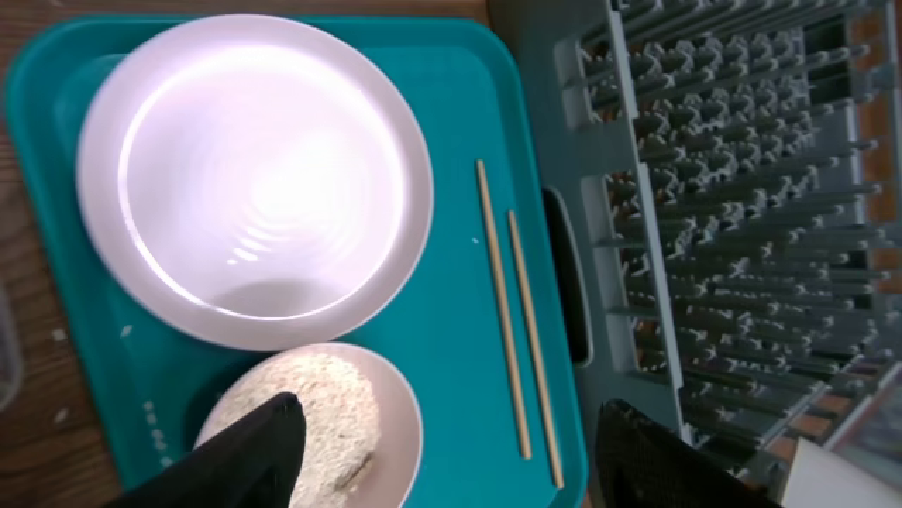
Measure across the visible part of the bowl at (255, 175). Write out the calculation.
Physical size ~ 18.6 cm
Edges: (76, 182), (431, 182)
Size in the image = 431 - 76 = 355 px
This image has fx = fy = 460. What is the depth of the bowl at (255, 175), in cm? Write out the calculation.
Depth = focal length * physical size / size in the image = 460 * 18.6 / 355 = 24.1 cm
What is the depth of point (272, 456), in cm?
8.0
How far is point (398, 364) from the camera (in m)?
0.315
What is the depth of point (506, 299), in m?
0.361
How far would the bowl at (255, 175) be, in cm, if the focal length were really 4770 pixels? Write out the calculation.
Depth = focal length * physical size / size in the image = 4770 * 18.6 / 355 = 249.9 cm
